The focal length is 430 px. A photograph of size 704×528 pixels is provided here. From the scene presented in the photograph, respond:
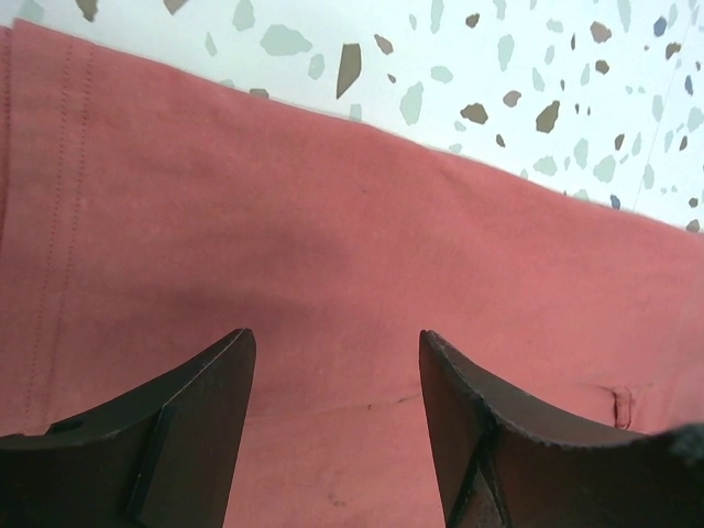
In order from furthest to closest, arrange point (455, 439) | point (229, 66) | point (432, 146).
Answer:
point (432, 146), point (229, 66), point (455, 439)

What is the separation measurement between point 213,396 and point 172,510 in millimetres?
28

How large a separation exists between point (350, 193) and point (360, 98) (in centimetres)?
4.5

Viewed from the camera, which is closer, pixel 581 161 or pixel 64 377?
pixel 64 377

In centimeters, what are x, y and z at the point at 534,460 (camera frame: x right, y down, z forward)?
(2.3, 2.5, 5.5)

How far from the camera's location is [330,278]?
20.9 cm

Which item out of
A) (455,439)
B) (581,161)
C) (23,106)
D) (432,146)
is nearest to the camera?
(455,439)

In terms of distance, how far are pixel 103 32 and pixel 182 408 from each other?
5.70 inches

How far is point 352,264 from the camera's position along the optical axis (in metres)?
0.213

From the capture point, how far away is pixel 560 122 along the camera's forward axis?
0.875 ft

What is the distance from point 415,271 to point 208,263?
0.106 metres

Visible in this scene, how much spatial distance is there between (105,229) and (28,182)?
28 millimetres

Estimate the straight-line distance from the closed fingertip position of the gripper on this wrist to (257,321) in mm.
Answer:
60

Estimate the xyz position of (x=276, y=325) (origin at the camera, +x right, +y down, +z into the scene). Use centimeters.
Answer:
(-3.8, 2.7, 20.0)

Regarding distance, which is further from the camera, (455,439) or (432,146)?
(432,146)

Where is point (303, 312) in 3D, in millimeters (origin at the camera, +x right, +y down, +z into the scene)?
(-27, 22, 205)

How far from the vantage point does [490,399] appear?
8.6 centimetres

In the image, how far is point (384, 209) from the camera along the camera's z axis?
0.713 ft

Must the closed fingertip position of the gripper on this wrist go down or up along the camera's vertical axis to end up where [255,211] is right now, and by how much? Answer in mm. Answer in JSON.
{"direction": "up", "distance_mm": 49}

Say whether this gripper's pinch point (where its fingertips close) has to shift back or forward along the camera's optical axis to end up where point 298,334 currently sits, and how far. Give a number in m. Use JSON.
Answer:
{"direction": "forward", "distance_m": 0.057}

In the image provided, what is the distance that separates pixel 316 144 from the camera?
0.196 metres

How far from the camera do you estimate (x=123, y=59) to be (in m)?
0.157

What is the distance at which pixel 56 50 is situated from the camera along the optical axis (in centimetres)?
14.8

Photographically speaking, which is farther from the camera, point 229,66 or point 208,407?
point 229,66

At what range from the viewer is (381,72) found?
0.206 metres

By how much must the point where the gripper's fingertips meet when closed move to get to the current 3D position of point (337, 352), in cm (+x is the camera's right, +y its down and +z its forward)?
(-0.3, 1.8, 6.8)

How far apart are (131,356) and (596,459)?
17.5 cm
